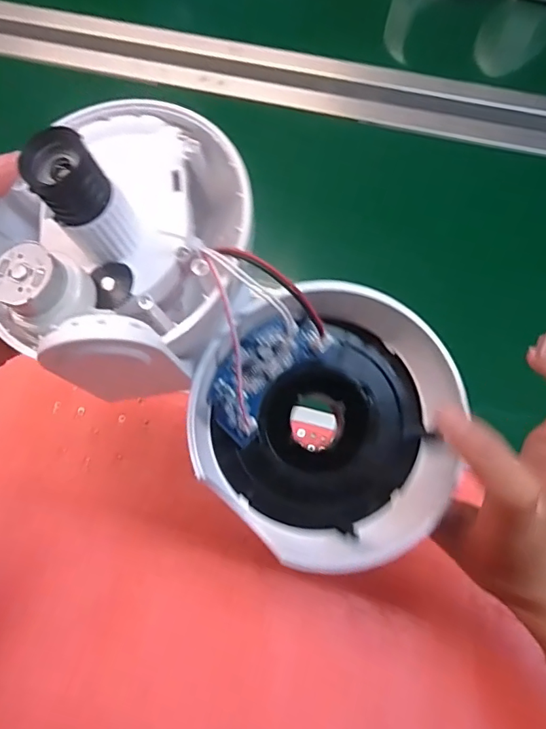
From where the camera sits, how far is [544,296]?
4.530 feet

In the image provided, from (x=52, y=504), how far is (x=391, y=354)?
0.258 m

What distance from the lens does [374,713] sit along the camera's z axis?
0.303 m

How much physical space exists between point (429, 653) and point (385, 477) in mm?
165

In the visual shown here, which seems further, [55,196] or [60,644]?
[60,644]

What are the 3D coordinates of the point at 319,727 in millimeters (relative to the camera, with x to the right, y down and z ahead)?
(28, 223, 301)

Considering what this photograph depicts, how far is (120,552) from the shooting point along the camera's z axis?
0.335m

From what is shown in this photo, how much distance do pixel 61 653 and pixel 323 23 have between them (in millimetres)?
2673

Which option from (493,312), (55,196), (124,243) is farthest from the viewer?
(493,312)

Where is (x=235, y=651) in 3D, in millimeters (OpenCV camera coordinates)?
(-25, 188, 317)

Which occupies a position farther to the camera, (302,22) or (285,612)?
(302,22)

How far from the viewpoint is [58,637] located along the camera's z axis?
30.4cm

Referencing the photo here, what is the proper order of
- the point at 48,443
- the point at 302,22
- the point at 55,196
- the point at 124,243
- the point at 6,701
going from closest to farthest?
the point at 55,196
the point at 124,243
the point at 6,701
the point at 48,443
the point at 302,22

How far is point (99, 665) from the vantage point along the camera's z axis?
303mm

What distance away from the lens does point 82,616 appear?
1.028 feet

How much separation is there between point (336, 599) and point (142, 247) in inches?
10.29

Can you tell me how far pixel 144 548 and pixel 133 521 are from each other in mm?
20

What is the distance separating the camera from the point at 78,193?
16.6 centimetres

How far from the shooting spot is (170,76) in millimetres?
626

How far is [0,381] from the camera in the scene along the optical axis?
0.368 meters

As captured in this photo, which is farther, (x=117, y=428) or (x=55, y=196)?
(x=117, y=428)

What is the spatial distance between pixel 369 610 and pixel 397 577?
29 mm

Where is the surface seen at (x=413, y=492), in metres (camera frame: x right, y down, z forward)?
(0.064, 0.059, 0.232)
